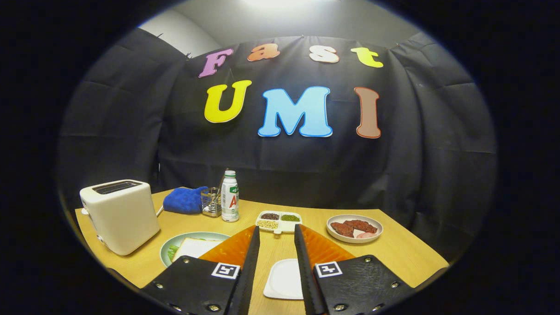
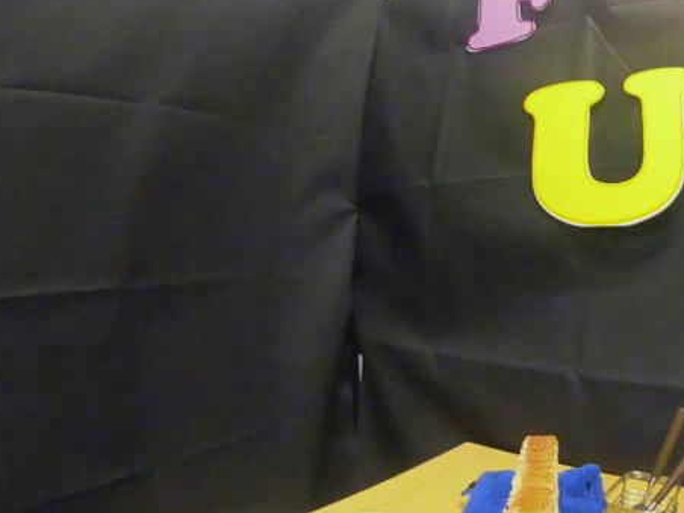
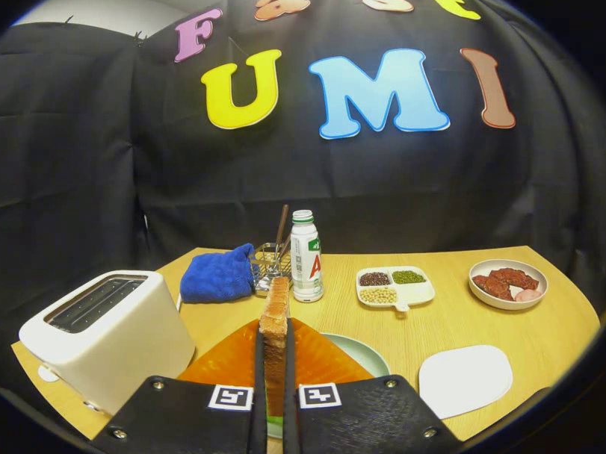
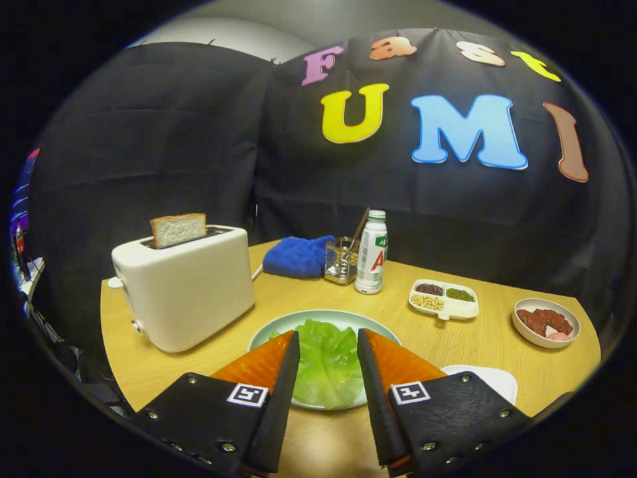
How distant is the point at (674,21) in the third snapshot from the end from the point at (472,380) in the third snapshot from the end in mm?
832 mm
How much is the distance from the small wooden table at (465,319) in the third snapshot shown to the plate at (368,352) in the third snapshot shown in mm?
207 mm
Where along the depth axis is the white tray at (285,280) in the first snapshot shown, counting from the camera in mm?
197 mm
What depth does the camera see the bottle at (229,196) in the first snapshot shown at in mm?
461 mm
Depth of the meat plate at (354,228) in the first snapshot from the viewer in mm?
413 mm
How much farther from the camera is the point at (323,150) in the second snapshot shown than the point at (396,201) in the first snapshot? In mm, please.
542 mm
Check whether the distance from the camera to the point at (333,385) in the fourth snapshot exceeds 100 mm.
Yep
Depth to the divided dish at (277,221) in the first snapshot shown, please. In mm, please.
479 mm
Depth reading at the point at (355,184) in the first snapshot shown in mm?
631 mm
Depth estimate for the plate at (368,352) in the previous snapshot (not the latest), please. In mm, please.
288 mm
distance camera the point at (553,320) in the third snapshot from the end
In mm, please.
742 mm
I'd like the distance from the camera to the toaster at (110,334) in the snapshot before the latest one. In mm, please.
147 mm
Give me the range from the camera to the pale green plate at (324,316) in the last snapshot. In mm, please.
337 mm
